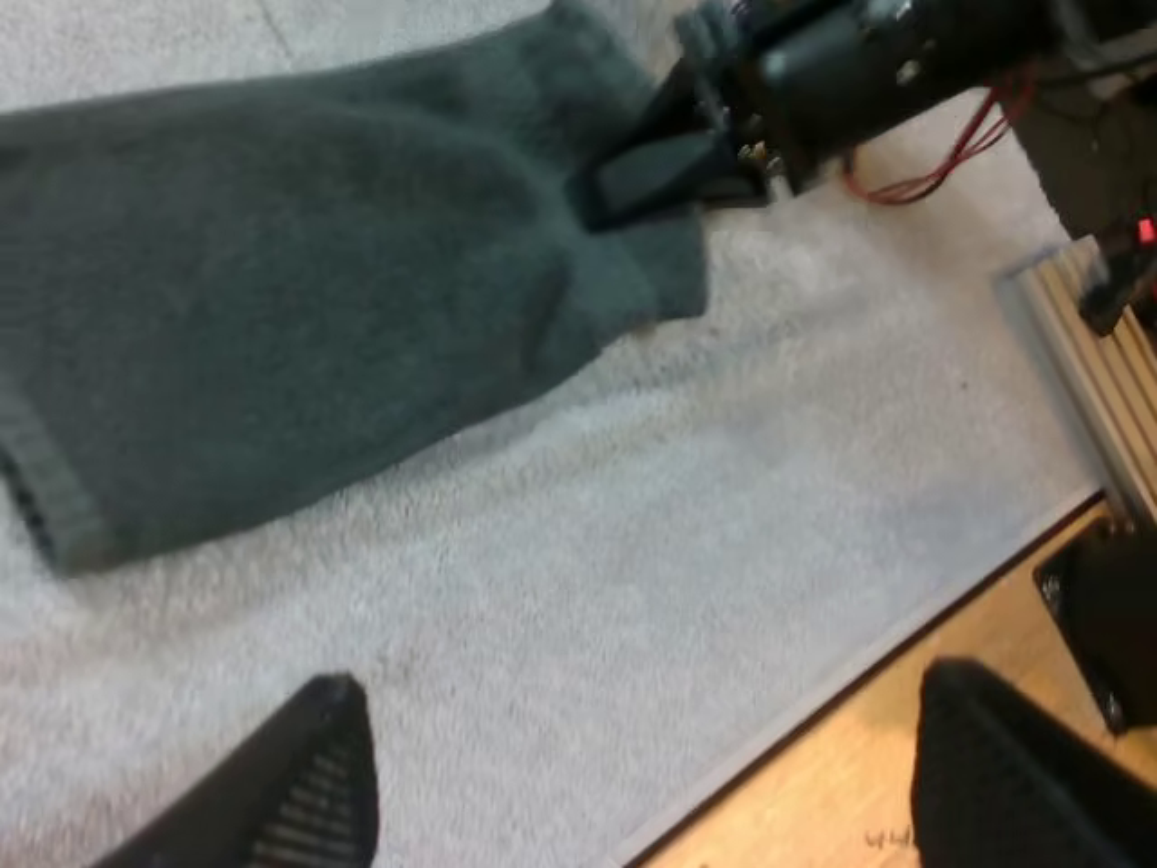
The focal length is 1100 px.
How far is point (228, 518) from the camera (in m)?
0.342
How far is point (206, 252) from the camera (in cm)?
36.6
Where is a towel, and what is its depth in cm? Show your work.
Pixel: (308, 273)
Opposite edges: (295, 76), (376, 471)
Apparent size = √((376 − 295)² + (471 − 76)²) = 403 px
True size ≈ 15.0 cm
Depth = focal length × true size / apparent size = 1100 × 15.0 / 403 = 40.9 cm
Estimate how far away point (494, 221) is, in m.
0.420
